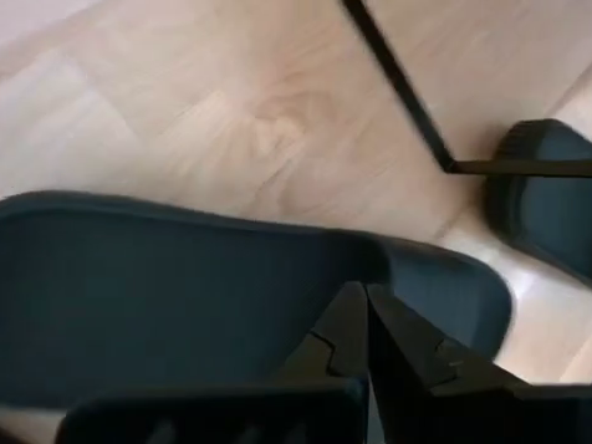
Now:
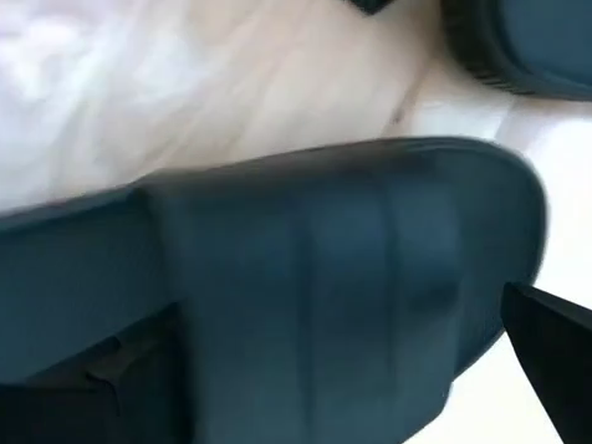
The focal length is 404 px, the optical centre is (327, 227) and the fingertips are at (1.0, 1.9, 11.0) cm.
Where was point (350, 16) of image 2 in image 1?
[436, 170]
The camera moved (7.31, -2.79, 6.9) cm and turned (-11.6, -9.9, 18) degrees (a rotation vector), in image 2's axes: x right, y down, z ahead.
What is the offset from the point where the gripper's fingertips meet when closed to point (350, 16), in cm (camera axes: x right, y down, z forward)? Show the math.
Same point in image 1: (436, 170)
Lens distortion: small
Without the rotation = (436, 170) rotated by (11.6, 9.9, -18) degrees = (484, 30)
Shift in x = 484 - 350 = 134 px
Pixels from centre = 484 - 327 = 157 px
Depth = (focal length * move right - pixels from centre * move ahead) / shift = (404 * 7.31 - 157 * 6.9) / 134 = (2953.24 - 1083.3) / 134 = 1869.94 / 134 = 14.0 cm
Right of the camera = (x - centre x) * depth / focal length = (350 - 327) * 14.0 / 404 = 0.8 cm
Down from the camera = (y - centre y) * depth / focal length = (16 - 227) * 14.0 / 404 = -7.3 cm
From the fingertips = (right, down, depth) - fingertips = (0.8, -7.3, 14.0) - (1.0, 1.9, 11.0) = (-0.2, -9.2, 3.0) cm
Would closing now pinch that exact spot? no
